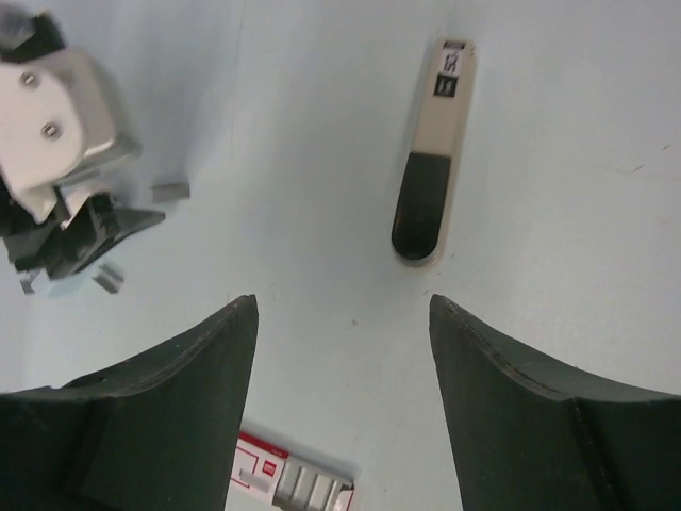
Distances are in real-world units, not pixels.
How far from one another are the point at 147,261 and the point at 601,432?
0.358 m

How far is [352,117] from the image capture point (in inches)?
11.91

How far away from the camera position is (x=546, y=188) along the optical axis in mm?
273

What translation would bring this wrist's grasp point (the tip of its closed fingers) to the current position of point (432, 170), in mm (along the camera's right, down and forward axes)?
(52, -68, 93)

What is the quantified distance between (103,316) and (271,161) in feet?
0.668

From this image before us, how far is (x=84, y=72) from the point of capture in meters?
0.151

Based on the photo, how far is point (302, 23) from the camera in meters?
0.309

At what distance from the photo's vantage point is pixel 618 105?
0.857 ft

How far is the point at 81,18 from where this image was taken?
35.8 centimetres

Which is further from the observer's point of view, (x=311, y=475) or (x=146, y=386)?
(x=311, y=475)

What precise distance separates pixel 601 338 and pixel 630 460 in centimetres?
25.3

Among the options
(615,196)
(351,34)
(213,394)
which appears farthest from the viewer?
(351,34)

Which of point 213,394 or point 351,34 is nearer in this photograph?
point 213,394

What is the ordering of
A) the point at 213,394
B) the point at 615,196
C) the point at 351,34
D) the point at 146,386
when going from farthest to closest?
the point at 351,34 > the point at 615,196 > the point at 213,394 > the point at 146,386

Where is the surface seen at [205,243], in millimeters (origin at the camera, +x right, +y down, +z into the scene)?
(-112, -12, 334)

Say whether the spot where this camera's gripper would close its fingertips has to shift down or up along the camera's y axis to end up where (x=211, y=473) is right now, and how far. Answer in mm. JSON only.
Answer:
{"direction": "down", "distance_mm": 35}

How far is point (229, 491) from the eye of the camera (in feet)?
1.086

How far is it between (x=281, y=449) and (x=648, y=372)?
25.9 centimetres

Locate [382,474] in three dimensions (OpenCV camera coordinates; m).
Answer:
(0.027, 0.158, 0.302)

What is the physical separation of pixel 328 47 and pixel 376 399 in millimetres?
261

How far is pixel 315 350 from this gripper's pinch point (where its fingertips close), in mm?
173

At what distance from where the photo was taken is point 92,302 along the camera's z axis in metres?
0.363

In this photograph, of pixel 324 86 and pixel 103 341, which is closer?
pixel 324 86

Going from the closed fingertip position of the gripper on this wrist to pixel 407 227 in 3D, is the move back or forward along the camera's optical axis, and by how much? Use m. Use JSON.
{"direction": "forward", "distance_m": 0.092}

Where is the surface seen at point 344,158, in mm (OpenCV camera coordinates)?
(-1, -73, 304)

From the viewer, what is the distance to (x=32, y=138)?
5.81 inches

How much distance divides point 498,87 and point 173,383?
0.279 m
